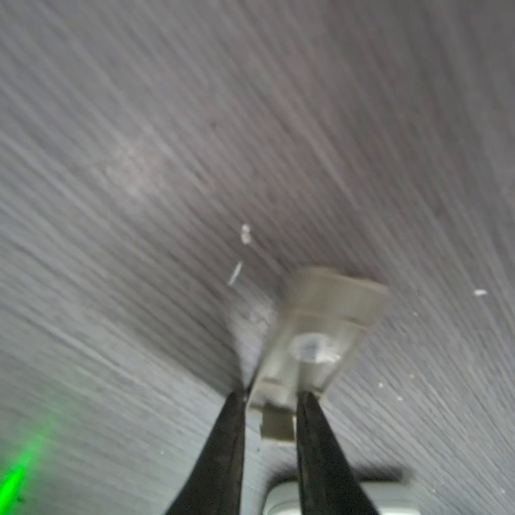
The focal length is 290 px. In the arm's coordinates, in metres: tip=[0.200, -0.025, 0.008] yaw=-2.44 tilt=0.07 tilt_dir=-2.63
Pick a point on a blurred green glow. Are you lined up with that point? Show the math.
Blurred green glow: pixel (10, 482)
Going straight down, the gripper lands at: (264, 399)
Gap right in the image ≈ -0.101 m
Gap up in the image ≈ -0.042 m
Image right, in the arm's axes = (cos(yaw), sin(yaw)) = (cos(-2.44), sin(-2.44)) = (-0.764, -0.645)
Image up, in the arm's axes = (-sin(yaw), cos(yaw)) = (0.645, -0.764)
Move = gap right · image right + gap up · image up = -0.101 · (-0.764, -0.645) + (-0.042) · (0.645, -0.764) = (0.050, 0.097) m
Goal = tip + move = (0.200, -0.025) + (0.050, 0.097) = (0.250, 0.072) m
Distance to move = √(0.050² + 0.097²) = 0.109 m
Lined up (within 0.02 m)? 0.109 ≥ 0.02, so no
